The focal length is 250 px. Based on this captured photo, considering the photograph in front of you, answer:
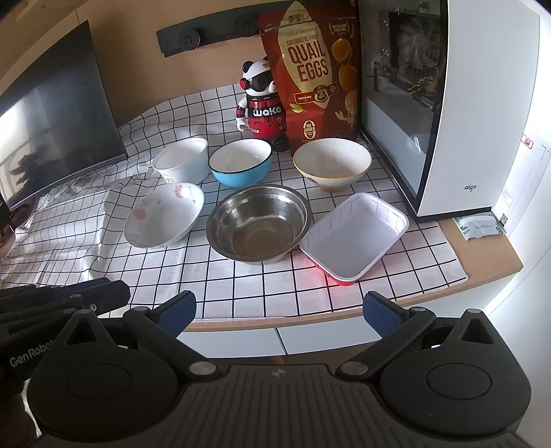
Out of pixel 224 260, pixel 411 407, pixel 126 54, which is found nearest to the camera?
pixel 411 407

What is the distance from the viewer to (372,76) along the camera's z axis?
48.2 cm

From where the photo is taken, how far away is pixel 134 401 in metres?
0.04

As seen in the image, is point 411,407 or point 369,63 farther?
point 369,63

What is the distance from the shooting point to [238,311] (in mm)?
366

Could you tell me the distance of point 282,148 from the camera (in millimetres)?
645

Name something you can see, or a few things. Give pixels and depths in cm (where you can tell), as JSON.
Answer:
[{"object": "dark monitor", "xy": [52, 121]}, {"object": "panda figurine", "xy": [262, 103], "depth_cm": 54.6}, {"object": "quail-egg bag", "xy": [310, 69], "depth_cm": 45.8}, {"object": "white glass-fronted case", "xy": [465, 103]}, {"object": "checked cloth", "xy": [241, 289], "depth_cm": 39.0}]

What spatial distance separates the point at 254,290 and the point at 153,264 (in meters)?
0.21

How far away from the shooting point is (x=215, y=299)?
1.262 ft

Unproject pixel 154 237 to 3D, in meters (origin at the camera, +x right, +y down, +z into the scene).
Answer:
(-0.254, 0.013, 0.491)

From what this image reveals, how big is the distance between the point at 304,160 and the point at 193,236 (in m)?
0.27

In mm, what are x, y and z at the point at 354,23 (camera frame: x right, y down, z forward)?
(185, -496, 444)

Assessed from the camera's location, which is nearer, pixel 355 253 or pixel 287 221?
pixel 355 253

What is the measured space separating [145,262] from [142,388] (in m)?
0.47

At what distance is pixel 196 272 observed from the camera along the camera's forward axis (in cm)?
42.6

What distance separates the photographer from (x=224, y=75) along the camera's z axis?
603mm

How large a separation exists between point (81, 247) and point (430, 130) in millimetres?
767

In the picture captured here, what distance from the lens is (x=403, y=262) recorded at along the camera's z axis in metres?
0.38
